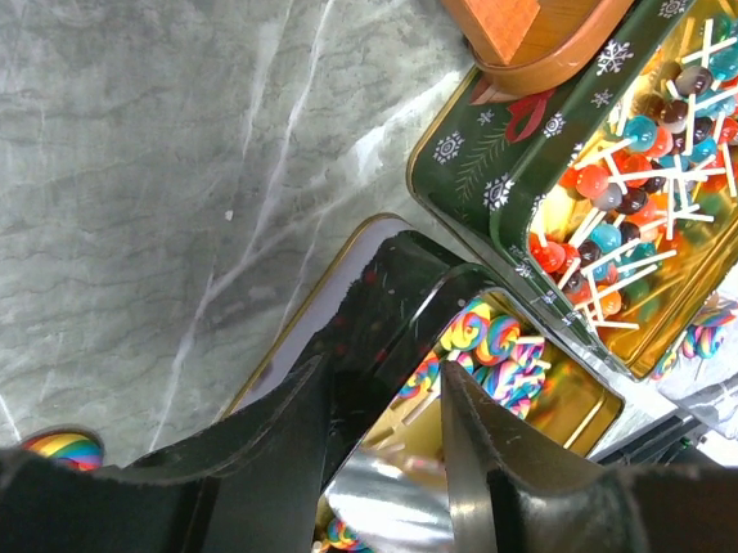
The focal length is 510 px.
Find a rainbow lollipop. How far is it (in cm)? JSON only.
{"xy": [75, 448], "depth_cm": 14.5}
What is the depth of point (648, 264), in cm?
27.3
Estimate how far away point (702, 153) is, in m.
0.252
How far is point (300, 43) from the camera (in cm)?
13.1
